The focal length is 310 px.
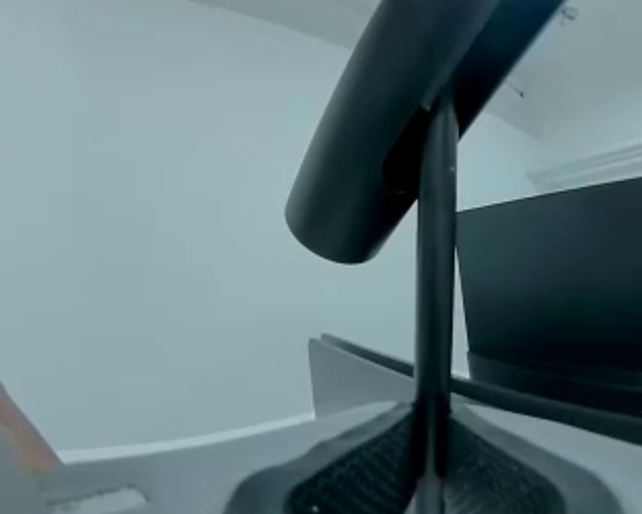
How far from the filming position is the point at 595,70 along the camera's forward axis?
1932 mm

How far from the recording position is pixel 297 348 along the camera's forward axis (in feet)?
4.799

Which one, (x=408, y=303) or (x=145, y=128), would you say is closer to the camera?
(x=145, y=128)

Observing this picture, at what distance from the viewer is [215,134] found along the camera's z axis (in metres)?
1.399

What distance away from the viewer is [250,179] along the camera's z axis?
1448mm

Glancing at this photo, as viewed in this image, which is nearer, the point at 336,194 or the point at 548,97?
the point at 336,194

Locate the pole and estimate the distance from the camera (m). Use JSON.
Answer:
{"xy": [433, 352], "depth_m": 0.099}

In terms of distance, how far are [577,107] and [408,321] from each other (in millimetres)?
2710

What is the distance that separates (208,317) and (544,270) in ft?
4.220

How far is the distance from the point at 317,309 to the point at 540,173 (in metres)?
2.376

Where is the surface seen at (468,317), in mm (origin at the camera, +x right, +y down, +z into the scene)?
(223, 97, 437)

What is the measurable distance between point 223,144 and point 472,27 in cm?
147.8

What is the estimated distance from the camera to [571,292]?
289 mm

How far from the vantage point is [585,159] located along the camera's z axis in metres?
1.900

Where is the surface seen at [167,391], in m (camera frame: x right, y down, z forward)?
(-0.650, 0.537, 1.247)

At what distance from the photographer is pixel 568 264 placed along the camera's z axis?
0.288 m

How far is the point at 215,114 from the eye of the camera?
140.3 cm

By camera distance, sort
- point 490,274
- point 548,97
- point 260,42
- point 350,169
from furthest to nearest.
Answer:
point 548,97 → point 260,42 → point 490,274 → point 350,169
